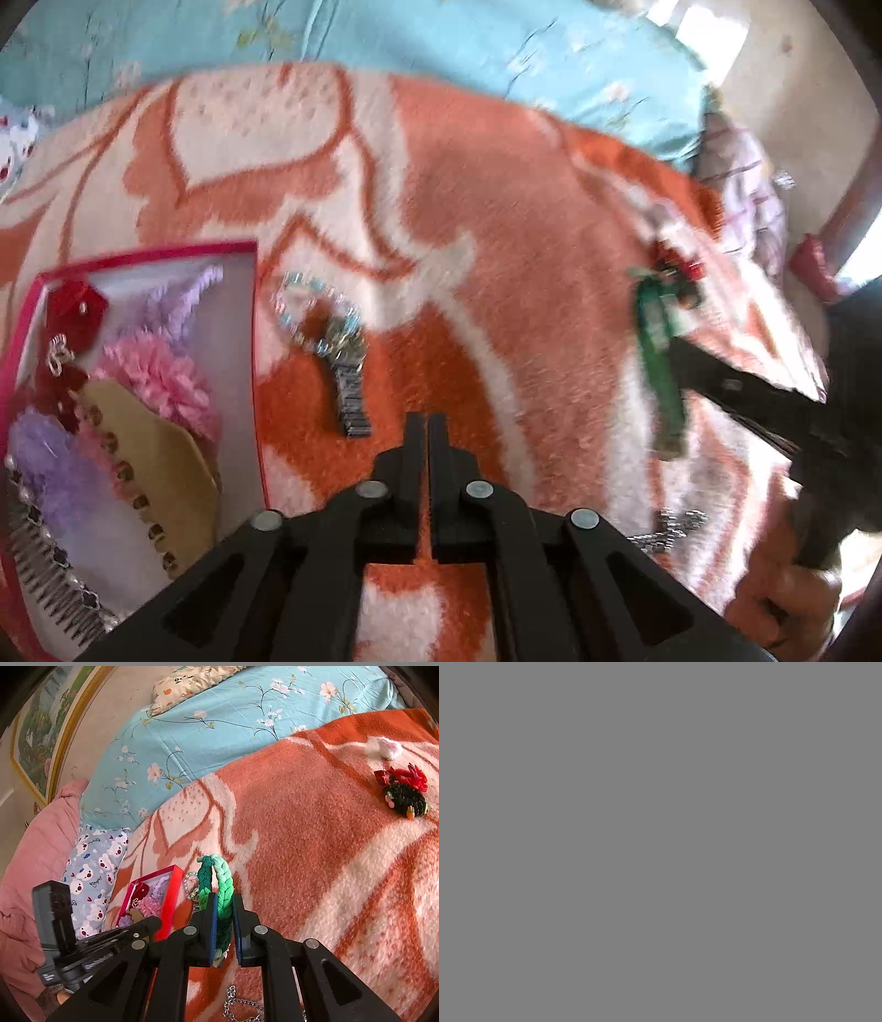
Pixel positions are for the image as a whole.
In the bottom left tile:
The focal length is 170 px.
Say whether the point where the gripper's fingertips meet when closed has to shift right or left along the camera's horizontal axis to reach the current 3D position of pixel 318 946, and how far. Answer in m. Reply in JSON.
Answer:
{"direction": "right", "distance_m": 0.043}

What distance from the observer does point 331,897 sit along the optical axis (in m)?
0.151

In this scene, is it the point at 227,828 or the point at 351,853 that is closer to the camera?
the point at 351,853

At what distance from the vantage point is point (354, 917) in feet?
0.394

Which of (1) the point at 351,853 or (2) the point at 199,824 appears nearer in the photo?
(1) the point at 351,853

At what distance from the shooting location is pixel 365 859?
0.139 metres

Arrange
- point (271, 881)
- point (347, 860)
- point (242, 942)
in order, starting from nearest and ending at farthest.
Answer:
point (242, 942) < point (347, 860) < point (271, 881)

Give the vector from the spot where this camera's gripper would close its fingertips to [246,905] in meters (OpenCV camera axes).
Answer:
(0.033, 0.036, 0.104)

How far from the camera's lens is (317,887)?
0.170 metres

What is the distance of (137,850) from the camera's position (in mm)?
567

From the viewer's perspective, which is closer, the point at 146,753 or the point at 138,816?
the point at 146,753

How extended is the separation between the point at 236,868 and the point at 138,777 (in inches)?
17.36

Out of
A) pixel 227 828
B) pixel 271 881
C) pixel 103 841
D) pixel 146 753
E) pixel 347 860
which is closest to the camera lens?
pixel 347 860

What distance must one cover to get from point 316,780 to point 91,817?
2.896ft

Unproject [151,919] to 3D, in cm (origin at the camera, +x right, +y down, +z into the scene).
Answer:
(-9.0, 8.2, 18.8)

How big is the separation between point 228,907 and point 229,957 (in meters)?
0.135

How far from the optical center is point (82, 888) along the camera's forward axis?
455 mm

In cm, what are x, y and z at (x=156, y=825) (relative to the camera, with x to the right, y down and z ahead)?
(-22.2, -9.6, 53.5)

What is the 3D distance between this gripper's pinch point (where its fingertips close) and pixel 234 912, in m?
0.032

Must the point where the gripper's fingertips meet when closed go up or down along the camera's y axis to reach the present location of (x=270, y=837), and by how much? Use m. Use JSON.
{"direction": "up", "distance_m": 0.064}

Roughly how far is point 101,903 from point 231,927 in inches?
24.55

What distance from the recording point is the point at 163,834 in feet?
1.650

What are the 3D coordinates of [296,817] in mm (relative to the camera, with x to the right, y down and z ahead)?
(117, -59, 248)

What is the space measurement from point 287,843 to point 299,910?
0.107 metres

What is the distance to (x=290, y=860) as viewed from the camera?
8.64 inches

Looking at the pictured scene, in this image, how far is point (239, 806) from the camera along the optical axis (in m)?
0.366

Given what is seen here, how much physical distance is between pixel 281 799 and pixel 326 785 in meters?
0.091
